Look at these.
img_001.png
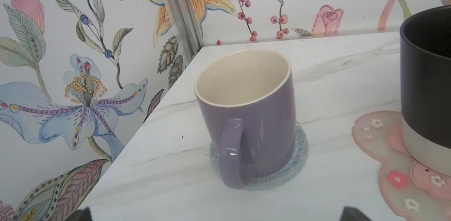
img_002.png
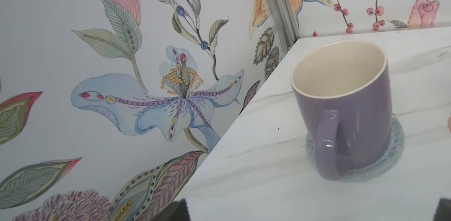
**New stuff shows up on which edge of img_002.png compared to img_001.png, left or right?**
left

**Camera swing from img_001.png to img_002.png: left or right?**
left

